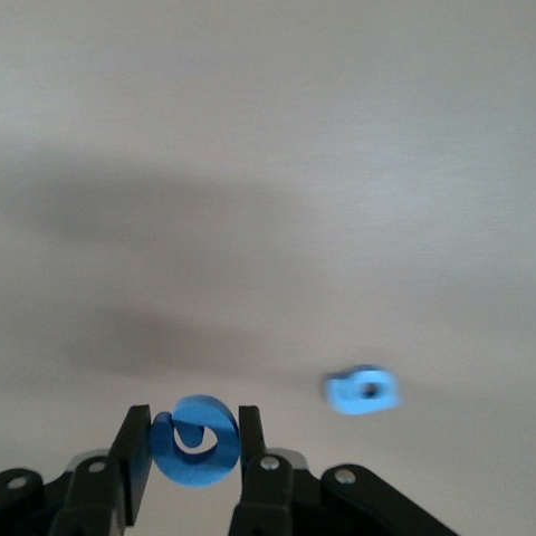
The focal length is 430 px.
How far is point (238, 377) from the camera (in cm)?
24.2
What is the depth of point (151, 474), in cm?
25.6
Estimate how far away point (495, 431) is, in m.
0.239
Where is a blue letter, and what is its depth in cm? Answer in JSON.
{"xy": [194, 441], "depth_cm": 15.0}
